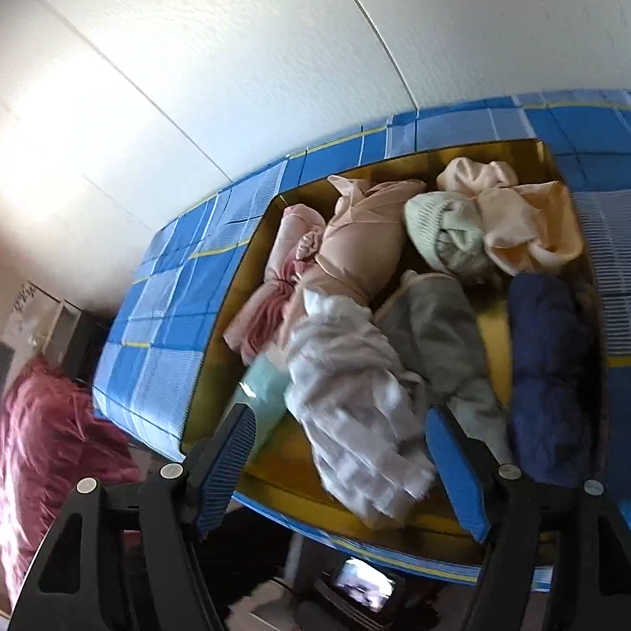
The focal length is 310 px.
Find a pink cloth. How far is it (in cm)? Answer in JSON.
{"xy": [257, 323], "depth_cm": 27.9}
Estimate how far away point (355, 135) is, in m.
0.398
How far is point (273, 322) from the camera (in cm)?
28.0
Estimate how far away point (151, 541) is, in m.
0.045
